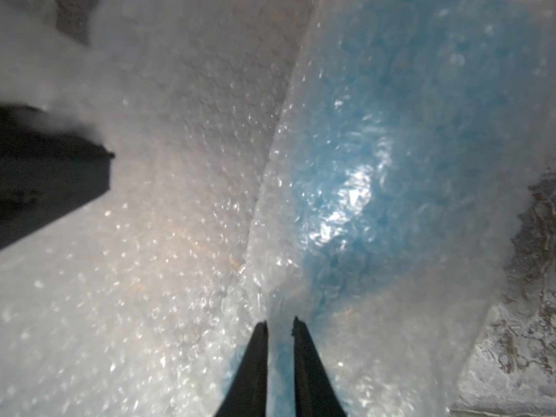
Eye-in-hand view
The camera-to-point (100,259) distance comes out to 5.6 inches.
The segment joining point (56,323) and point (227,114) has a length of 6.3 inches.
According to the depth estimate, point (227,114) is 5.5 inches from the camera.
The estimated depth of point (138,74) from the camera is 5.6 inches.
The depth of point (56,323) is 6.0 inches.
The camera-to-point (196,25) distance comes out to 5.6 inches.
